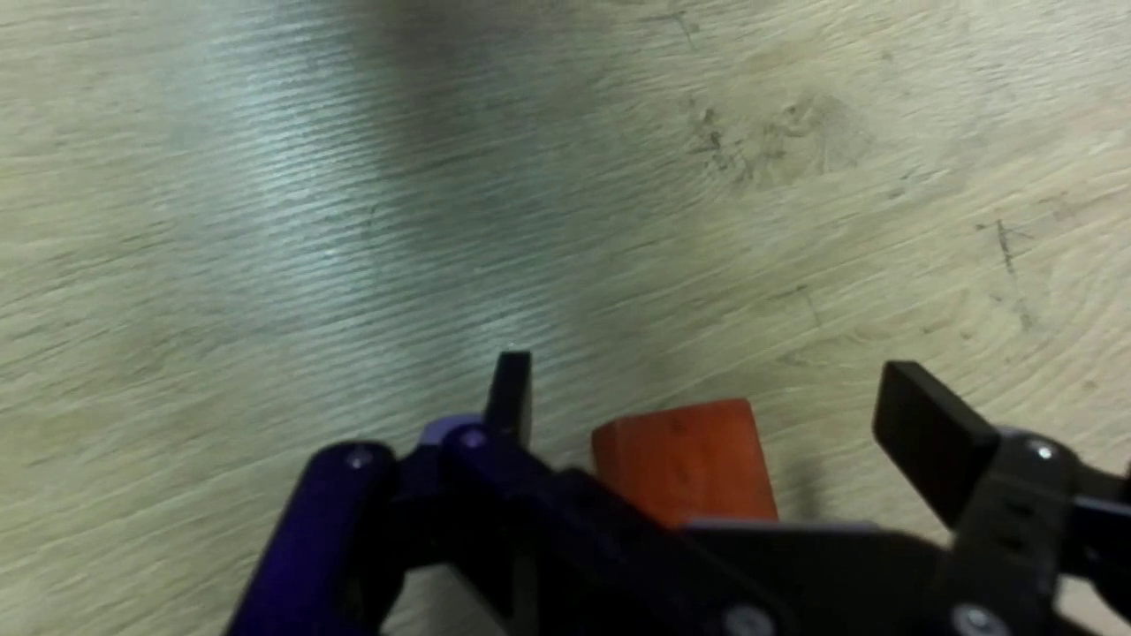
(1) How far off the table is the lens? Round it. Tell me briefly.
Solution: It's 21 centimeters up.
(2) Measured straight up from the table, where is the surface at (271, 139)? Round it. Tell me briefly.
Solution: It's 0 centimeters up.
